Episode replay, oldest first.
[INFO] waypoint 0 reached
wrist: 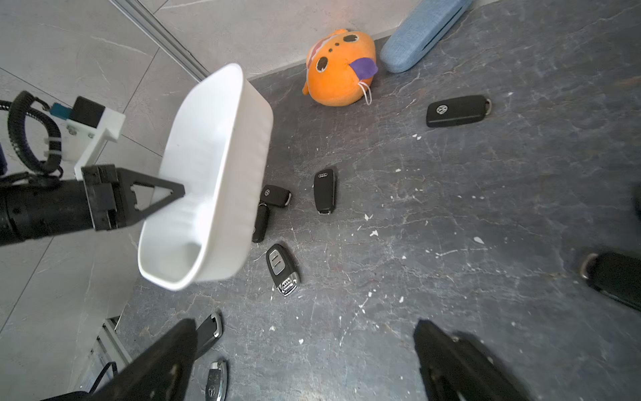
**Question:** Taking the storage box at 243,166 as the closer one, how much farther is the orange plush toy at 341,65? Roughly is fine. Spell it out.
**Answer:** Nine centimetres

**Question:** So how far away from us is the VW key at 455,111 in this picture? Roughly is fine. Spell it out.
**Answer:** Twenty-nine centimetres

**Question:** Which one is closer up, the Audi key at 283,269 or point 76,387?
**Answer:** The Audi key at 283,269

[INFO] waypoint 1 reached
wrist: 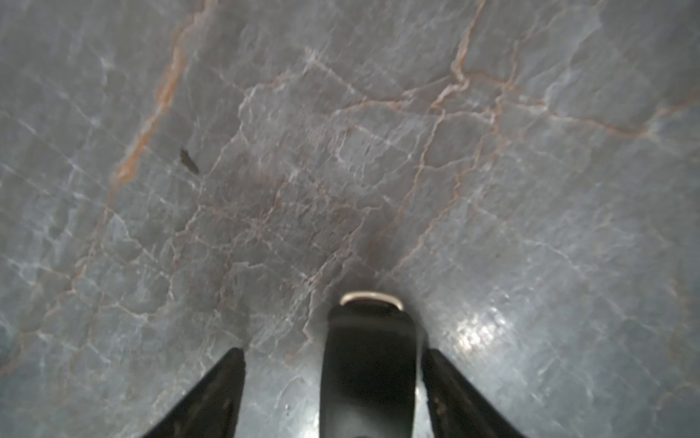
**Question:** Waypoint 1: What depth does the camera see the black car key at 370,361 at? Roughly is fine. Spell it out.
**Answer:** Eight centimetres

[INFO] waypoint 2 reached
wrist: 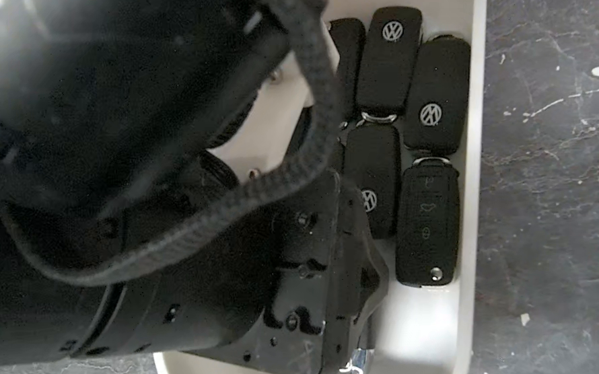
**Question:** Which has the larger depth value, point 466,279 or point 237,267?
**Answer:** Point 466,279

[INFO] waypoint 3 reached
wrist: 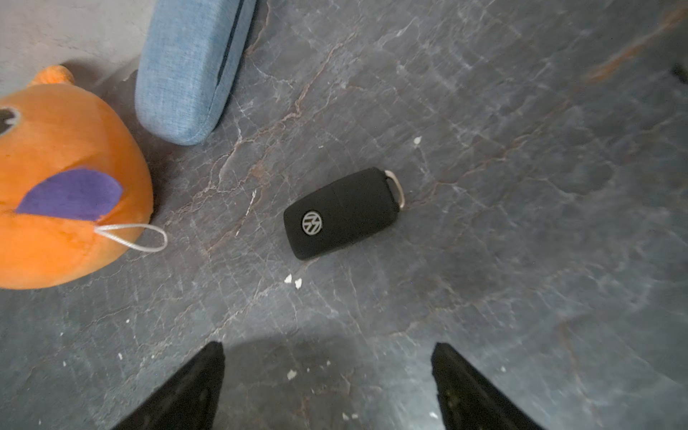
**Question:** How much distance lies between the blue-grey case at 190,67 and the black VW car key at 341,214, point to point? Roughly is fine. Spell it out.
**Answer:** Thirteen centimetres

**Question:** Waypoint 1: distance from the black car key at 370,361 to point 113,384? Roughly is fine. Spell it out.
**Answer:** Eleven centimetres

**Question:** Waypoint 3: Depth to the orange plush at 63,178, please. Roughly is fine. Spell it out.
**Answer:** Twelve centimetres

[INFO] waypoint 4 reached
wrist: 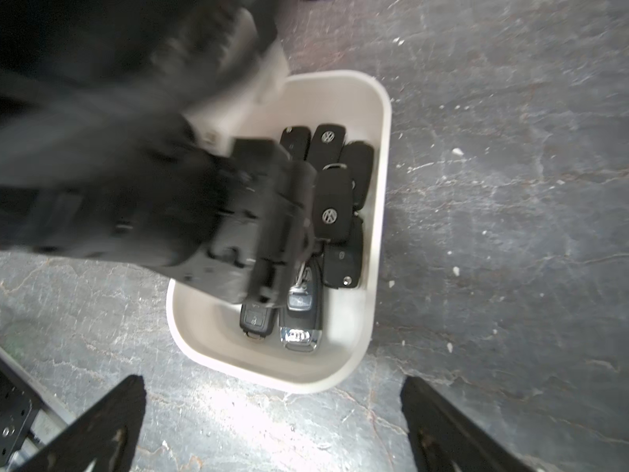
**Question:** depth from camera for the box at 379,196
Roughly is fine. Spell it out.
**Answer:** Twenty centimetres

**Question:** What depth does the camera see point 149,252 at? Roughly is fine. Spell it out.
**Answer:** Eight centimetres

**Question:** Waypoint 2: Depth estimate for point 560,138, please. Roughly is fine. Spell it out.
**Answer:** Twenty-four centimetres

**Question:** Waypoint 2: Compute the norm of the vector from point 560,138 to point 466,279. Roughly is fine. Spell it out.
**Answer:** Eleven centimetres

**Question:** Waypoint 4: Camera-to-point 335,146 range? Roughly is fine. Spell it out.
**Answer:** Twenty-seven centimetres

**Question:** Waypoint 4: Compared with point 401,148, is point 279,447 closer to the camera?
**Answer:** Yes

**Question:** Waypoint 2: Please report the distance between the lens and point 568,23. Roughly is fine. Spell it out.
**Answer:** Twenty-five centimetres

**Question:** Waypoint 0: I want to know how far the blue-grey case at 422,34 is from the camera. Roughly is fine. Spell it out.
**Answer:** Thirty-four centimetres

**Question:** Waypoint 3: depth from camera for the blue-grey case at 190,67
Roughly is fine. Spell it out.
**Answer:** Fifteen centimetres

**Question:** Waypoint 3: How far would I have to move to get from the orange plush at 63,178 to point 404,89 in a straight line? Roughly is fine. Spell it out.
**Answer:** Eighteen centimetres

